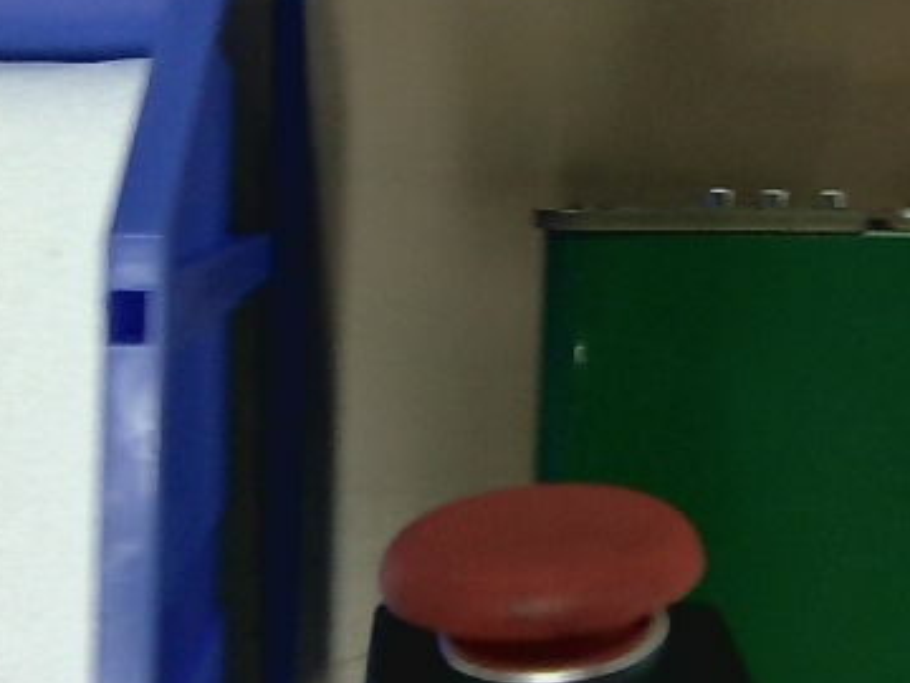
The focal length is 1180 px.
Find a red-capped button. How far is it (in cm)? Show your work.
Location: (532, 575)
Endpoints: (380, 582), (703, 564)
Size in the image = sqrt((703 - 380)**2 + (582 - 564)**2) = 324 px
True size ~ 4.0 cm
Depth = focal length * true size / size in the image = 1180 * 4.0 / 324 = 14.6 cm
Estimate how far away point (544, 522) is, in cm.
15.4
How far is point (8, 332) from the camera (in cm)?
34.3
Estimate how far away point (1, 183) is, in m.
0.34
